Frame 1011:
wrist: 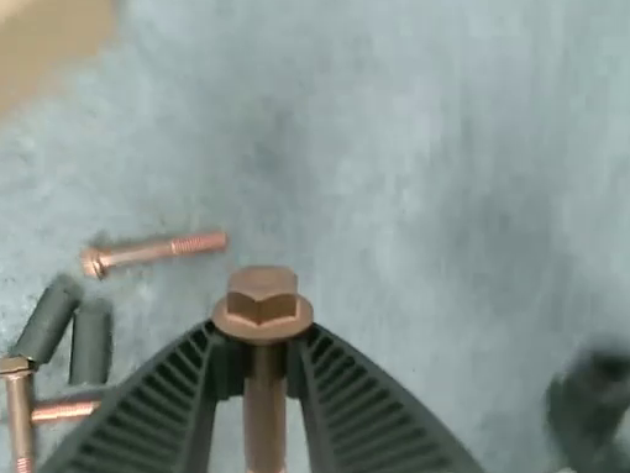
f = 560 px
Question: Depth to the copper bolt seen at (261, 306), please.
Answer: Roughly 12.0 cm.

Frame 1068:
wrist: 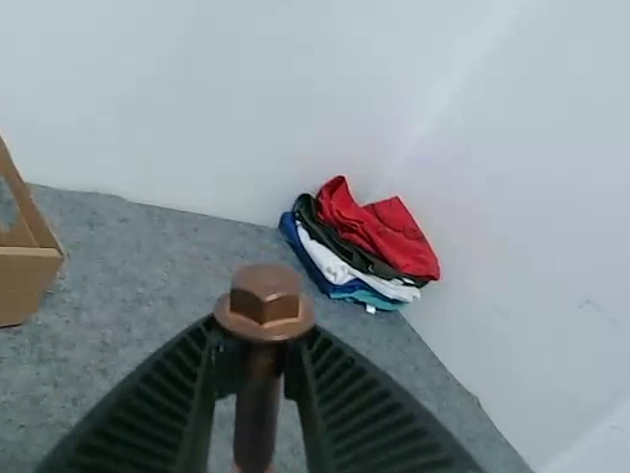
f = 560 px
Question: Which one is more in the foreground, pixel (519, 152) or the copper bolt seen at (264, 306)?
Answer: The copper bolt seen at (264, 306) is in front.

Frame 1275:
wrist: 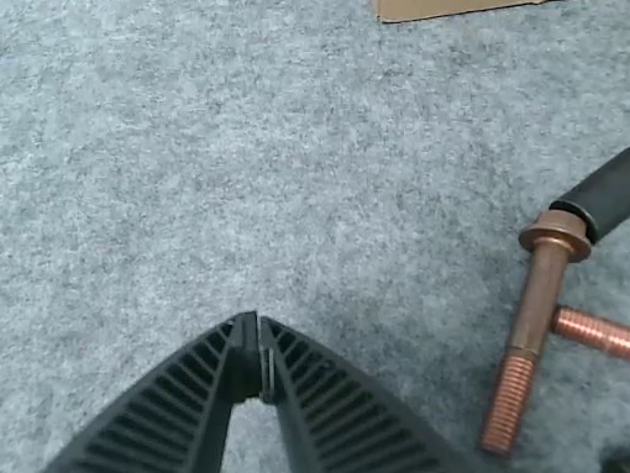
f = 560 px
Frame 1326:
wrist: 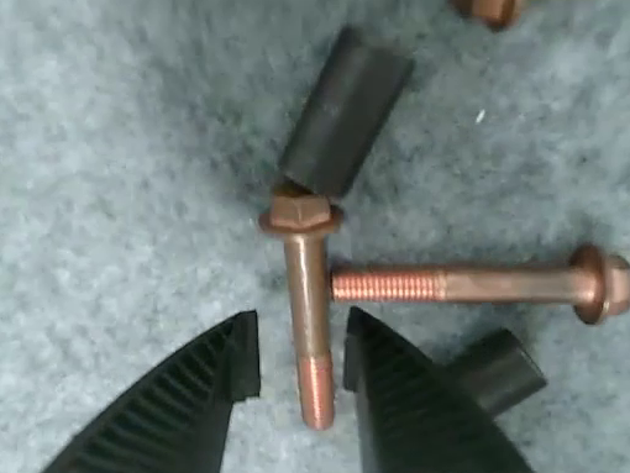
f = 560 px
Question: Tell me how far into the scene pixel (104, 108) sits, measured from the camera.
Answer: Somewhere near 13.4 cm.

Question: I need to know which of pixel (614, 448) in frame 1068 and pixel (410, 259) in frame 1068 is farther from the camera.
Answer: pixel (410, 259) in frame 1068

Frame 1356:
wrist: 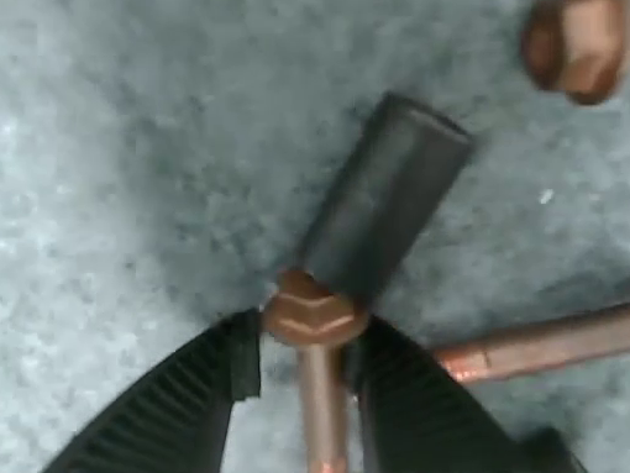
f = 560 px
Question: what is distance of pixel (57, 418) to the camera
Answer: 13.0 cm, roughly.

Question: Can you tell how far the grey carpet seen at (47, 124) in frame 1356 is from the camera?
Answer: Approximately 10.2 cm.

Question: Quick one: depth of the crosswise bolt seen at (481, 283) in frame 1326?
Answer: The depth is 14.4 cm.

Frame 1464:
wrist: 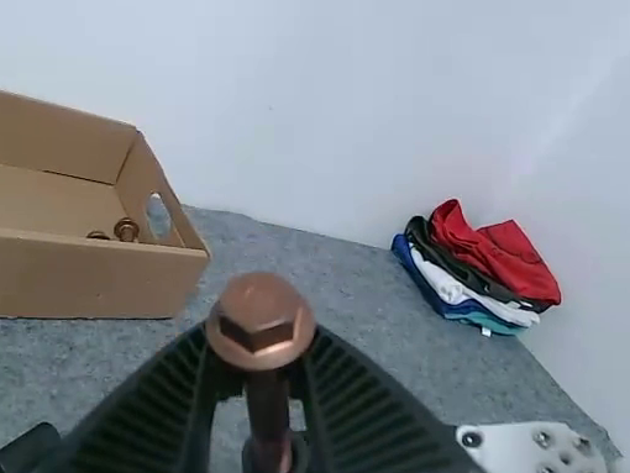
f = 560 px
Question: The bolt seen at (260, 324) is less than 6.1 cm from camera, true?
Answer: no

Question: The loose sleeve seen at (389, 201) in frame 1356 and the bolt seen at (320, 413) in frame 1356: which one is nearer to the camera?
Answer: That's the loose sleeve.

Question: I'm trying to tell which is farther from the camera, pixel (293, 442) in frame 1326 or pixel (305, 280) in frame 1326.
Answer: It's pixel (293, 442) in frame 1326.

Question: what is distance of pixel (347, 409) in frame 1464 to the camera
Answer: About 9.9 cm from the camera.

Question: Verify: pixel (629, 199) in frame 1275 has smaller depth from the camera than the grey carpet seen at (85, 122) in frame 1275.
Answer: yes

